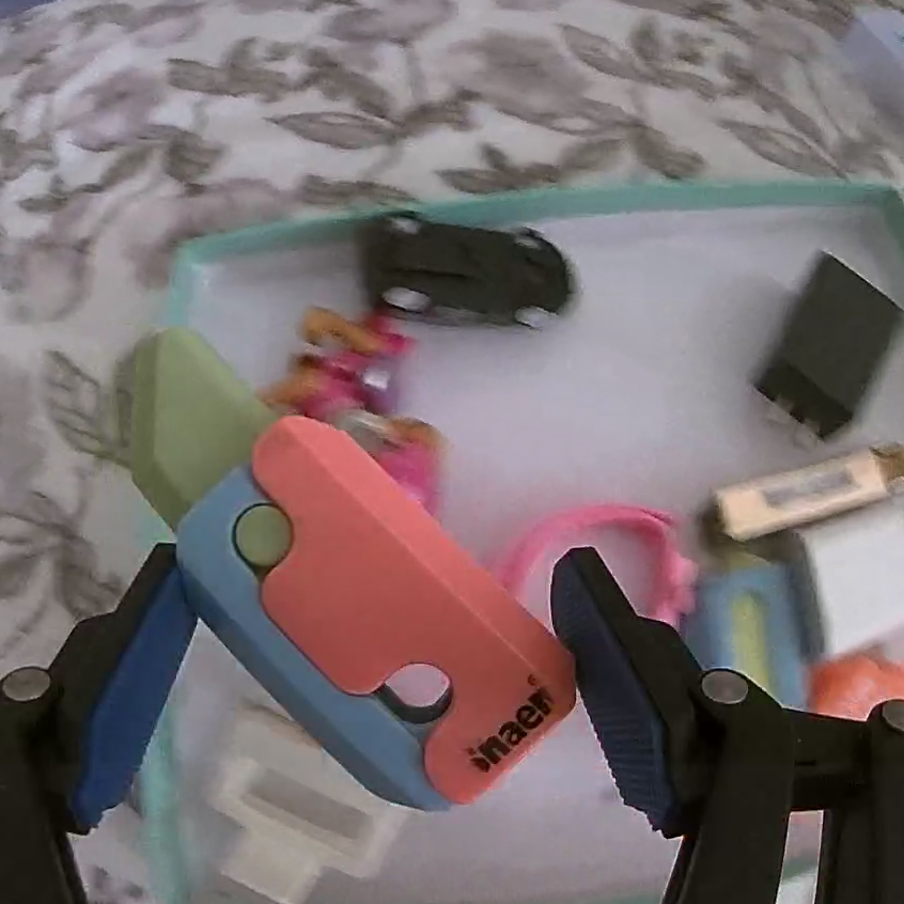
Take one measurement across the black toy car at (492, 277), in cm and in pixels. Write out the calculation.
Actual size ≈ 7.4 cm
Edge pixels: (359, 260), (576, 289)
Size in pixels = sqrt((576 - 359)^2 + (289 - 260)^2) = 219 px
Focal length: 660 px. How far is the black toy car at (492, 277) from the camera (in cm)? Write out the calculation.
Depth = focal length * actual size / size in pixels = 660 * 7.4 / 219 = 22.3 cm
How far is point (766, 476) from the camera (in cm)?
19.1
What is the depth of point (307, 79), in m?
0.304
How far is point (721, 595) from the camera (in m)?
0.162
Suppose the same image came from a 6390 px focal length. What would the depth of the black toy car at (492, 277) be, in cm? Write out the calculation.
Depth = focal length * actual size / size in pixels = 6390 * 7.4 / 219 = 215.9 cm
